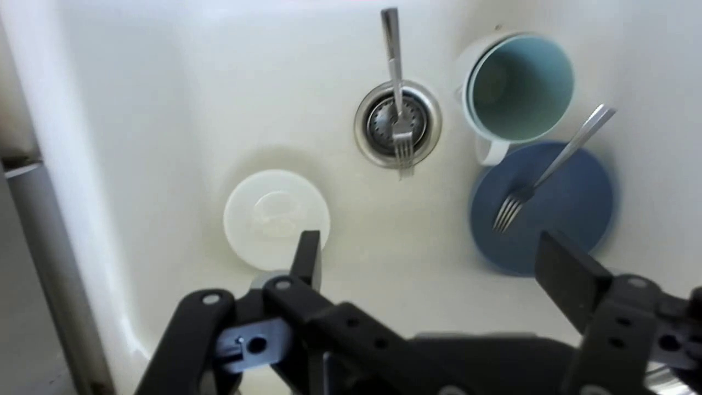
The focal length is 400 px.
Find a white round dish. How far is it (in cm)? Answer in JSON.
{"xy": [277, 219], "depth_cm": 53.7}
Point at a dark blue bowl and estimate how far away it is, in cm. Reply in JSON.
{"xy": [540, 210], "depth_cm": 54.9}
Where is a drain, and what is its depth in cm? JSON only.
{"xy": [379, 126], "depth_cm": 52.9}
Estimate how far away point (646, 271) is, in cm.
55.4
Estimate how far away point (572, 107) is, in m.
0.50
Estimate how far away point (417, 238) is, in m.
0.57
